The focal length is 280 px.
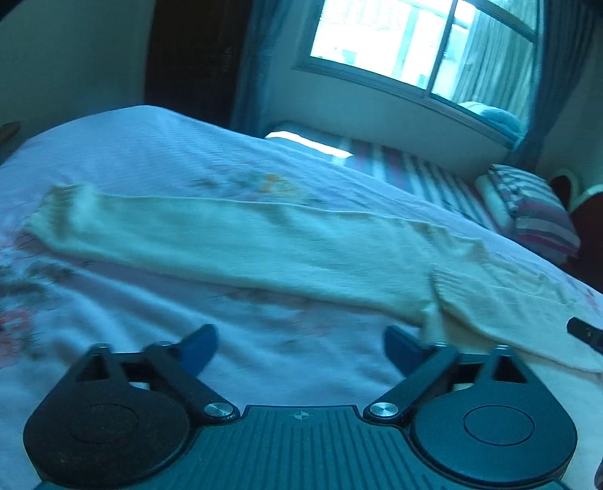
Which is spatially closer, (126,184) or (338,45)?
(126,184)

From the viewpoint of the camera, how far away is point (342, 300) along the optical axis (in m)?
0.213

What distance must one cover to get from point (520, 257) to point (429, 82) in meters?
1.666

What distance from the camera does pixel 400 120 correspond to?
1.605m

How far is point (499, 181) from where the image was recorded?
1.319m

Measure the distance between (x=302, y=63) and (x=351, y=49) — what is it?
1.161ft

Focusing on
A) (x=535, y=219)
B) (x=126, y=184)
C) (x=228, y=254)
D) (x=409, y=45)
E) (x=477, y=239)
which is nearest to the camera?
(x=228, y=254)

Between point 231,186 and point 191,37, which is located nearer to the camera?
point 231,186

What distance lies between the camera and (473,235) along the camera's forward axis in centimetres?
34.9

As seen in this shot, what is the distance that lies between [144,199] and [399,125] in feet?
5.921

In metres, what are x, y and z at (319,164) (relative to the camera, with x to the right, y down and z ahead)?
(0.029, -0.140, 0.388)

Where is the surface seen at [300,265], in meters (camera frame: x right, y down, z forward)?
(0.001, 0.003, 0.230)

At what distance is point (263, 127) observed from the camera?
1.710 m

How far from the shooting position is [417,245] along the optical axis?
0.968 feet

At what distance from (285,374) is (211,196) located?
0.198 m

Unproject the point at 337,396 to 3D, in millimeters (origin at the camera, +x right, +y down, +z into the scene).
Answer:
(23, 80, 155)

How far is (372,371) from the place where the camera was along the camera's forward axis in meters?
0.173

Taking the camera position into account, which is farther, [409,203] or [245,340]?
[409,203]

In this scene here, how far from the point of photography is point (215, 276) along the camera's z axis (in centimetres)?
20.3

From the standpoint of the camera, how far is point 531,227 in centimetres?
104.6

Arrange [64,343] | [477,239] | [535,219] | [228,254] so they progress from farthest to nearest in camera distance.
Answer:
[535,219] → [477,239] → [228,254] → [64,343]

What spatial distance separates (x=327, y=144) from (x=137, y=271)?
149.2cm

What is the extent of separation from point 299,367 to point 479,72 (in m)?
3.559
